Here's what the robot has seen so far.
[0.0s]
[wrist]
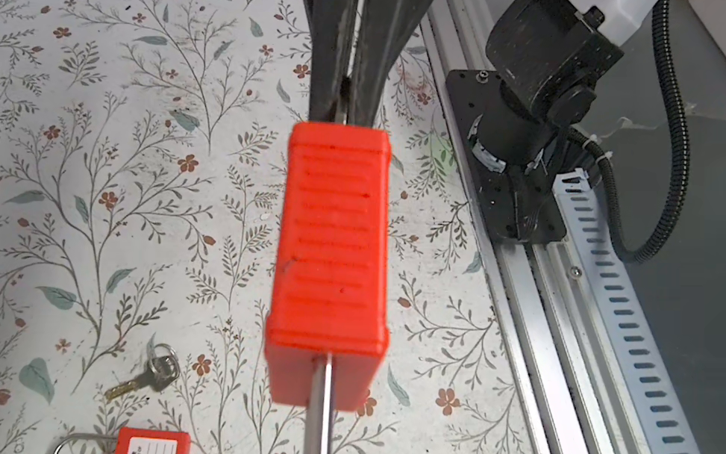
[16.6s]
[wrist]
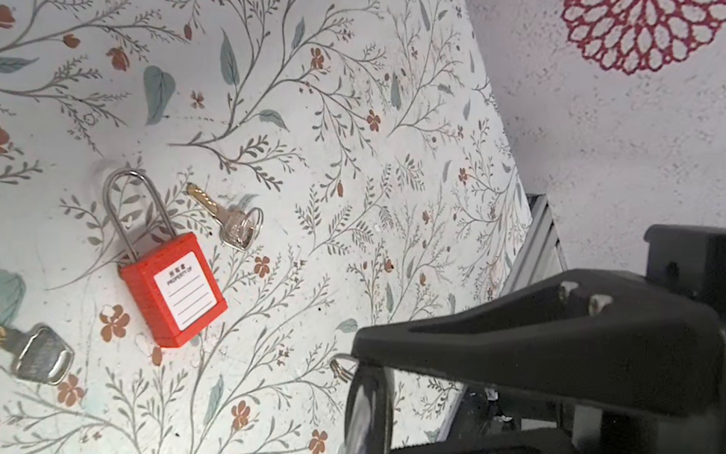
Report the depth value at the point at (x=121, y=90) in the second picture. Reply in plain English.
I'd say 26 cm.
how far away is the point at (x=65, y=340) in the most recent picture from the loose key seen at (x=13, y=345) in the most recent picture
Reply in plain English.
roughly 2 cm
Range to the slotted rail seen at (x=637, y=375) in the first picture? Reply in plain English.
42 cm or so.
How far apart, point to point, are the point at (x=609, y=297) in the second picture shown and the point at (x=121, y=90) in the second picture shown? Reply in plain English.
About 24 cm, straight-line.
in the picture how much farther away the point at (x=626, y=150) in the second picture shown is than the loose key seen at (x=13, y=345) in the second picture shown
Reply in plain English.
50 cm behind.
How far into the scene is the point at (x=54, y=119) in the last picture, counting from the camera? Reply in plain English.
Maybe 23 cm.
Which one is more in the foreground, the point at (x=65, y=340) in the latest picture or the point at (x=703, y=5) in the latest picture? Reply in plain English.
the point at (x=65, y=340) in the latest picture
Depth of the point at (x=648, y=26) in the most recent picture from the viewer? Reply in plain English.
About 63 cm.
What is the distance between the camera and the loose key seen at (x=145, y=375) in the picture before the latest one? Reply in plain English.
It's roughly 34 cm from the lens.
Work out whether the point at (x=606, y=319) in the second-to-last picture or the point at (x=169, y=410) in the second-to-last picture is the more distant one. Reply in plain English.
The point at (x=606, y=319) in the second-to-last picture is more distant.
